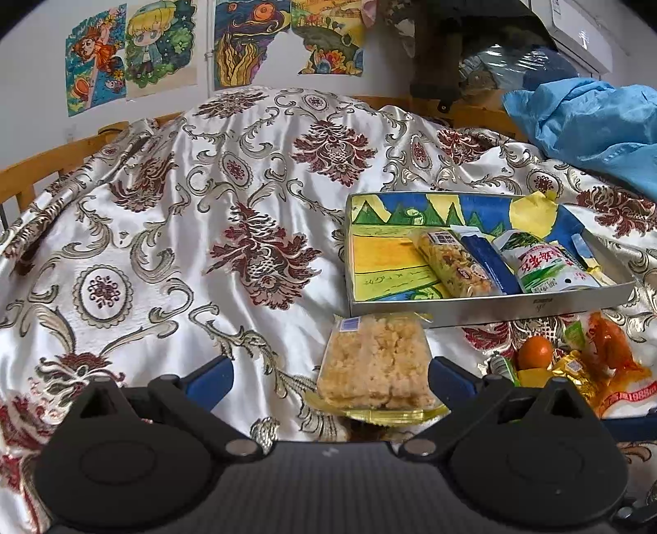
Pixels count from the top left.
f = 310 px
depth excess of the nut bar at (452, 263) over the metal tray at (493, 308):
0.039m.
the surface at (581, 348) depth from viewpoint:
0.208m.
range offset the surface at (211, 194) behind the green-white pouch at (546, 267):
0.129m.
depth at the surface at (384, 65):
0.900m.
